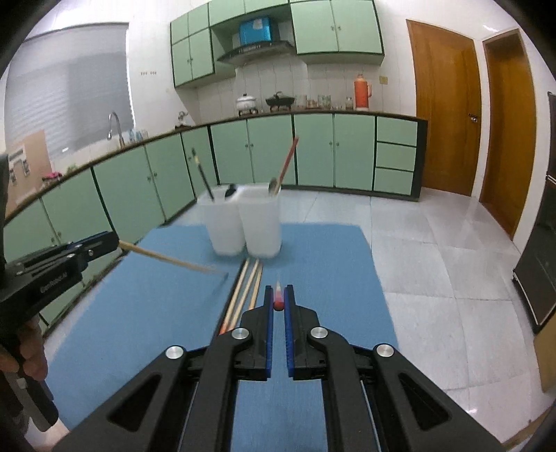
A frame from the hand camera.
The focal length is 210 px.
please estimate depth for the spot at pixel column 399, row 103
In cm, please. Somewhere near 165.7 cm.
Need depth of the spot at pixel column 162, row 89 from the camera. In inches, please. Around 69.9 in.
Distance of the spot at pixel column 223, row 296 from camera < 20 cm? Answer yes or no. No
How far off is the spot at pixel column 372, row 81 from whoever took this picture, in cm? Close to 163.3 cm.
